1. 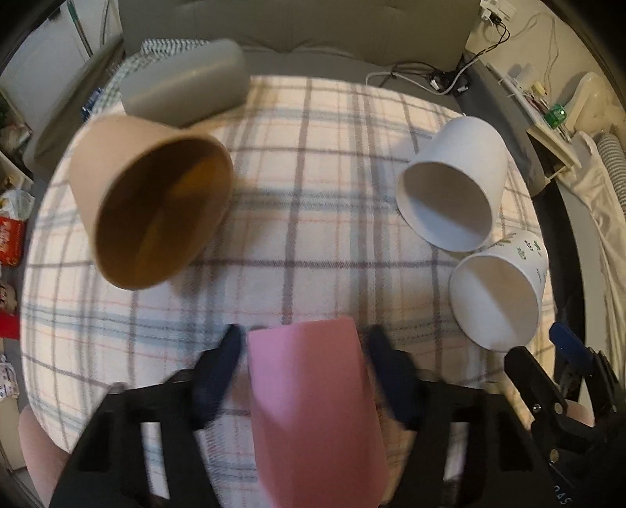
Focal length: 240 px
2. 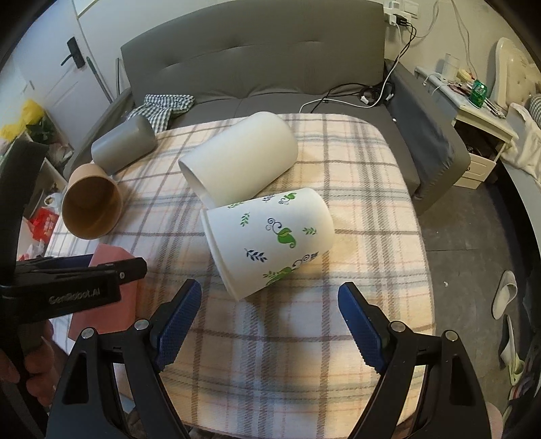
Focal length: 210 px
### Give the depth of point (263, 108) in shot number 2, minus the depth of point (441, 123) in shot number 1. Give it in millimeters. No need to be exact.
464mm

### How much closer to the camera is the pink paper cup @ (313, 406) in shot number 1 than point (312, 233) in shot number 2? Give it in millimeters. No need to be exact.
50mm

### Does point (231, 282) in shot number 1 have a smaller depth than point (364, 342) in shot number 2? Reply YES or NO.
NO

